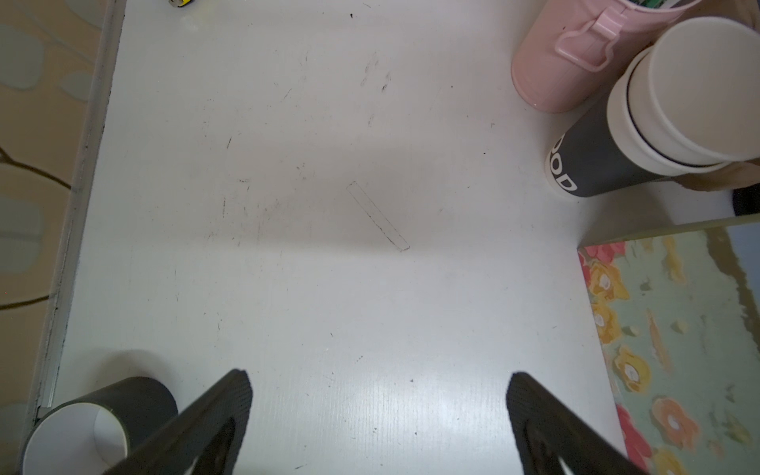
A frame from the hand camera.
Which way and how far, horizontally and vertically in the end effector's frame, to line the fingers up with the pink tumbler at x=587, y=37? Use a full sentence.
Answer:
Move the gripper 16.6 cm to the right and 12.6 cm up.
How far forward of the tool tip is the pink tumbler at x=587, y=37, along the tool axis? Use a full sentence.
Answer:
The forward distance from the fingertips along the approach axis to the pink tumbler at x=587, y=37 is 19.3 cm.
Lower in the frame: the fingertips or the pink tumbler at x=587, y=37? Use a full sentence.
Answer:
In the frame, the fingertips appear lower than the pink tumbler at x=587, y=37.
